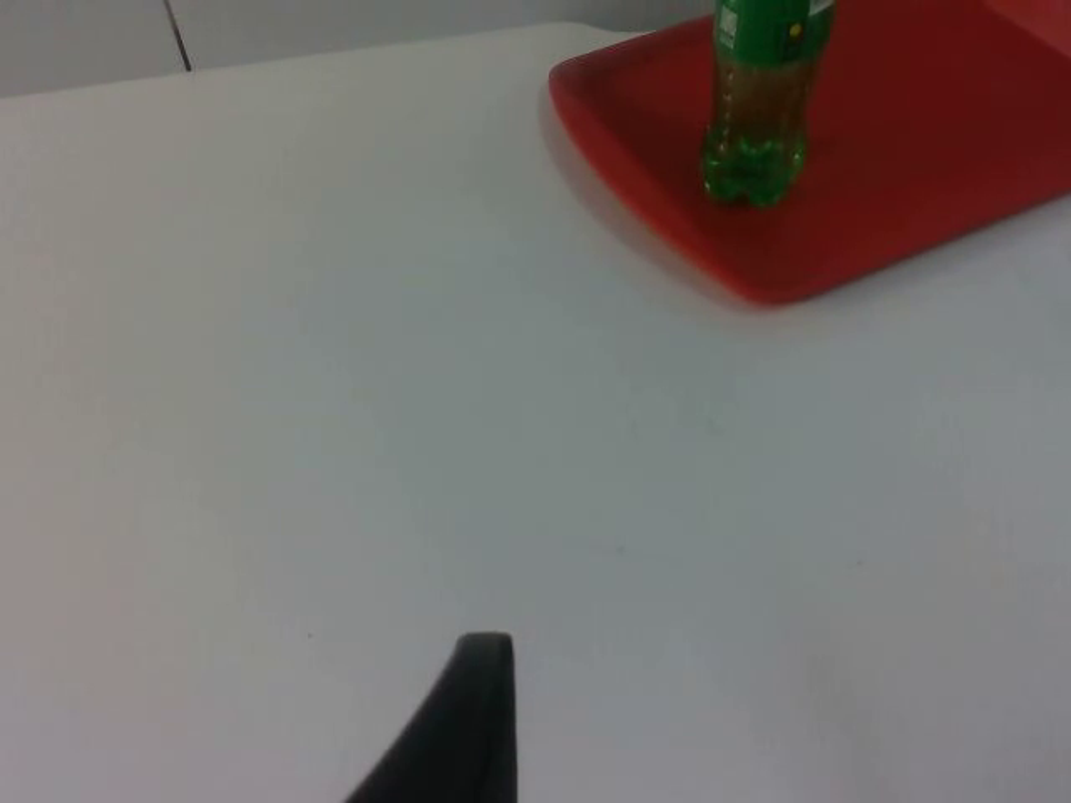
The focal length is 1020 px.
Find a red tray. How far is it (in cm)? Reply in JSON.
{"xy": [942, 104], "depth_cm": 67.1}
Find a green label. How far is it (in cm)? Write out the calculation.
Position in the image: (757, 32)
Edges: (717, 32), (829, 32)
Apparent span = 829 - 717 = 112 px
Actual span ~ 5.7 cm
Distance from the camera = focal length * actual span / apparent span = 1020 * 5.7 / 112 = 51.9 cm
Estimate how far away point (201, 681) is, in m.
0.430
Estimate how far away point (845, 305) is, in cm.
56.2
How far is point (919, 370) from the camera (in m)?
0.530
